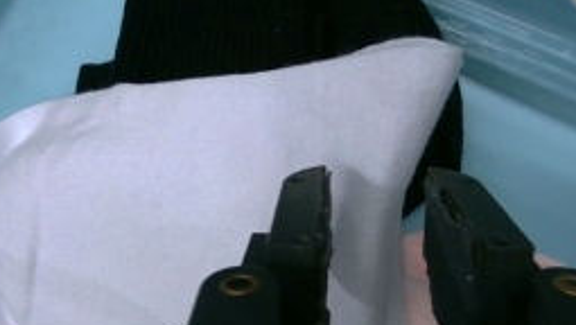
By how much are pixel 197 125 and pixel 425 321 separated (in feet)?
0.29

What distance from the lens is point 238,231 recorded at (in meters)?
0.14

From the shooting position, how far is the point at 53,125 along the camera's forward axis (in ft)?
0.57

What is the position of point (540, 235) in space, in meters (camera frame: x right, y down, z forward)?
(0.075, 0.022, 0.139)

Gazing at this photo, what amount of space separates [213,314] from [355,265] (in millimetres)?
53

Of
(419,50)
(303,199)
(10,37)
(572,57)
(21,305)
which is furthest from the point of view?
(10,37)

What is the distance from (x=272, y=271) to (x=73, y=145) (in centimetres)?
11.5

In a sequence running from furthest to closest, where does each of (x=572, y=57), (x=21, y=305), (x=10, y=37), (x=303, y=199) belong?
(x=10, y=37) > (x=21, y=305) > (x=572, y=57) > (x=303, y=199)

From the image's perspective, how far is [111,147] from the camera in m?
0.16

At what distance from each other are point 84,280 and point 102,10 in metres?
0.11

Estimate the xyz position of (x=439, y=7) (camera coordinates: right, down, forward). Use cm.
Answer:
(5.1, -5.2, 16.2)

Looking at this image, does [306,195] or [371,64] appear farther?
[371,64]

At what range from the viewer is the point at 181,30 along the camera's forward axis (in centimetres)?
17.3

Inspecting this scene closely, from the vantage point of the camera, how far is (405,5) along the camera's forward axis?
14.5 cm

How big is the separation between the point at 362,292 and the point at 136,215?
0.08 m

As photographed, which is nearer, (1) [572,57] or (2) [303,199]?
(2) [303,199]

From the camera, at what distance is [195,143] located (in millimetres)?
153

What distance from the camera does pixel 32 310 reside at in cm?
16.6

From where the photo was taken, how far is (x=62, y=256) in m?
0.16

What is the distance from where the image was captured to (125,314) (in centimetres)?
14.9

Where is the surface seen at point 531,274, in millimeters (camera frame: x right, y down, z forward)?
(36, 17, 69)

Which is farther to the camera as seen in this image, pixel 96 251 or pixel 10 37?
pixel 10 37

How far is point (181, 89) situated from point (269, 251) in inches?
3.83
